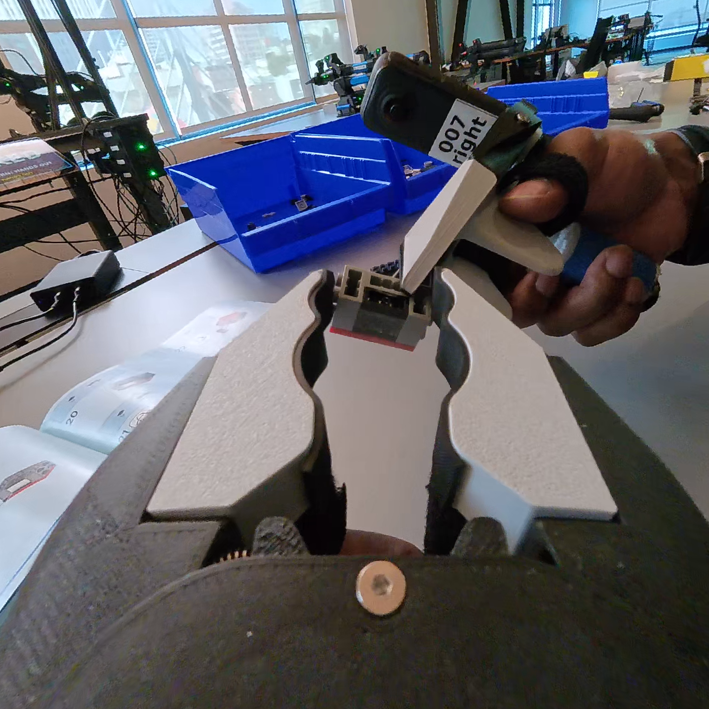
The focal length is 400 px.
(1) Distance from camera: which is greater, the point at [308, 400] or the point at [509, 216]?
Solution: point at [509, 216]
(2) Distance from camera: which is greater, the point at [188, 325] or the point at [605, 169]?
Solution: point at [188, 325]
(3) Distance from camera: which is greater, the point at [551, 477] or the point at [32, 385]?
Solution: point at [32, 385]
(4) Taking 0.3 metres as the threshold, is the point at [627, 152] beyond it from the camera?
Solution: no
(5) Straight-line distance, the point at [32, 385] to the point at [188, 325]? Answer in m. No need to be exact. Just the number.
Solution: 0.13
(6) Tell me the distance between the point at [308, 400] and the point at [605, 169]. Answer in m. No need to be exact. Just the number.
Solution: 0.19
